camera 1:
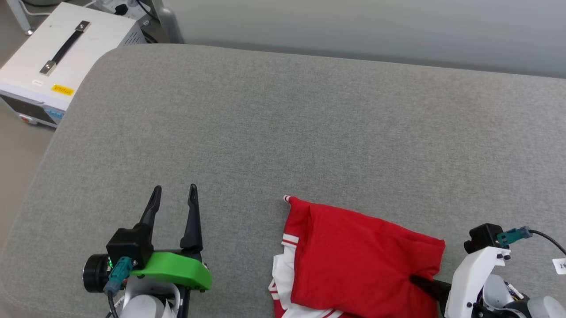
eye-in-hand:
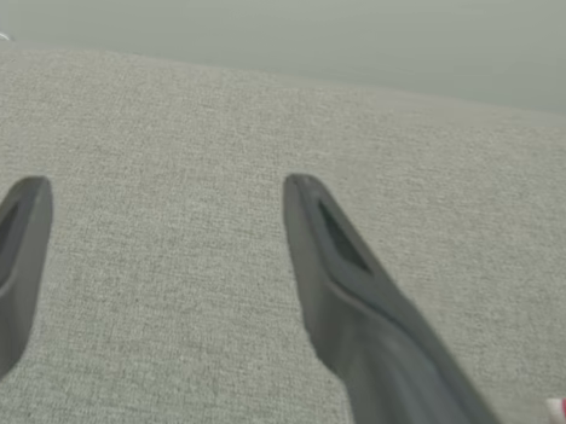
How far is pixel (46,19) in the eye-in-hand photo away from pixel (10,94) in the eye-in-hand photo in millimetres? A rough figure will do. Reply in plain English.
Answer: A string stretched from pixel (46,19) in the eye-in-hand photo to pixel (10,94) in the eye-in-hand photo would measure 363 mm.
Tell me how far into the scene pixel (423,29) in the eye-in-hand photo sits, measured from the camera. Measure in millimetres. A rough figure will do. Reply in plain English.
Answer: In camera coordinates, pixel (423,29) in the eye-in-hand photo has a depth of 654 mm.
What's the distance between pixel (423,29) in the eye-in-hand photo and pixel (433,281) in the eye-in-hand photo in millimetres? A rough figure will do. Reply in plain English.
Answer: The distance of pixel (423,29) in the eye-in-hand photo from pixel (433,281) in the eye-in-hand photo is about 438 mm.
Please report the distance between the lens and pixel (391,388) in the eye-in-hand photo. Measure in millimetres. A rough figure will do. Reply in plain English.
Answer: From the lens, pixel (391,388) in the eye-in-hand photo is about 77 mm away.
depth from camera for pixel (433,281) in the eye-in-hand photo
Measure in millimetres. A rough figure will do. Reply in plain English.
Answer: Judging by eye, pixel (433,281) in the eye-in-hand photo is 287 mm from the camera.
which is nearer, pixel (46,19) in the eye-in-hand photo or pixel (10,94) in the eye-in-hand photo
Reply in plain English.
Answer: When pixel (46,19) in the eye-in-hand photo and pixel (10,94) in the eye-in-hand photo are compared by distance to the camera, the closer is pixel (10,94) in the eye-in-hand photo.
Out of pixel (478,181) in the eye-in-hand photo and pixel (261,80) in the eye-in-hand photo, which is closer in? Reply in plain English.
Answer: From the camera's viewpoint, the closer of pixel (478,181) in the eye-in-hand photo and pixel (261,80) in the eye-in-hand photo is pixel (478,181) in the eye-in-hand photo.
